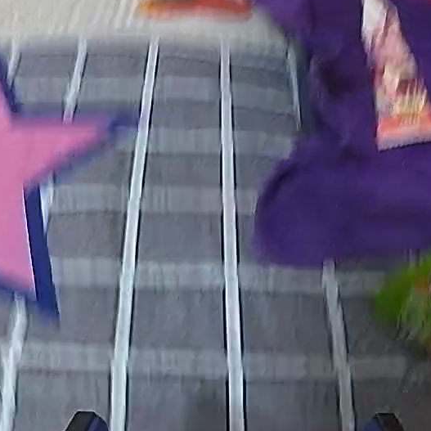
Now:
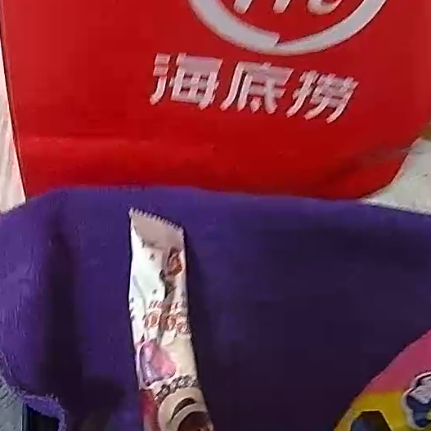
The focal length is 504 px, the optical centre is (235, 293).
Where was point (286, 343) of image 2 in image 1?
out of view
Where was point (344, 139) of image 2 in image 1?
out of view
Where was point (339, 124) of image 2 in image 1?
out of view
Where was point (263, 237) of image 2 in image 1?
out of view
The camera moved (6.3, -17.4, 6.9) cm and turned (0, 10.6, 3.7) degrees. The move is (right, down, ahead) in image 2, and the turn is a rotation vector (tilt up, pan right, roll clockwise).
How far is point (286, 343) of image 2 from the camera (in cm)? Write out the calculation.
Same point in image 1: out of view, so can't triangulate
Depth by eye: about 25.4 cm
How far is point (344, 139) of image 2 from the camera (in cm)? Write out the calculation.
Same point in image 1: out of view, so can't triangulate
Depth by eye: about 25.7 cm
